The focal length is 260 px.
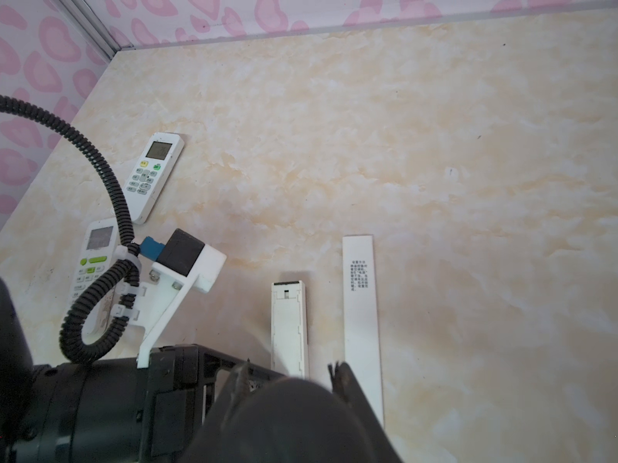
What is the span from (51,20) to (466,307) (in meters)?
0.81

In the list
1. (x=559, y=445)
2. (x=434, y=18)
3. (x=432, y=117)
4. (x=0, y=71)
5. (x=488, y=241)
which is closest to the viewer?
(x=559, y=445)

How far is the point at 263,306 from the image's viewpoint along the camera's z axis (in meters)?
0.26

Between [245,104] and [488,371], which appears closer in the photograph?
[488,371]

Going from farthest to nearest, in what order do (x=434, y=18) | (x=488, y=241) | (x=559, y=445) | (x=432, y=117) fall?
(x=434, y=18), (x=432, y=117), (x=488, y=241), (x=559, y=445)

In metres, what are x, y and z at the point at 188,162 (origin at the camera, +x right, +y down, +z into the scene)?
(-0.172, -0.092, 0.355)

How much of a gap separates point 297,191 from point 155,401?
0.22 meters

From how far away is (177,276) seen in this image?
183 mm

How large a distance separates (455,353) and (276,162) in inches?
10.11

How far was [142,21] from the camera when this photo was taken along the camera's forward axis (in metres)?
0.49

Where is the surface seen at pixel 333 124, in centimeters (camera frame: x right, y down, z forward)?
(2.8, -12.5, 32.8)

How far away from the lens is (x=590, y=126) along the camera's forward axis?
266 millimetres

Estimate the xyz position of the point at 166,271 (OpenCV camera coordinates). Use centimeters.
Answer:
(-10.4, 2.7, 18.1)

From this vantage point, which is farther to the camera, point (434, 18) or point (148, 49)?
point (148, 49)

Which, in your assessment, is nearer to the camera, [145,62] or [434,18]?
[434,18]

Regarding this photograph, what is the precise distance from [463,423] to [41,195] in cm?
62.5

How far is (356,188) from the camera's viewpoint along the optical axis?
288 millimetres

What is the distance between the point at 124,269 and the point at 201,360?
0.261 ft

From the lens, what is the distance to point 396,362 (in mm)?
221

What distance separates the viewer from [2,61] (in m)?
0.41

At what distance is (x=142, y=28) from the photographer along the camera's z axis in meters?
0.51

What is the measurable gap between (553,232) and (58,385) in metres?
0.37

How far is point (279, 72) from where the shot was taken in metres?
0.39
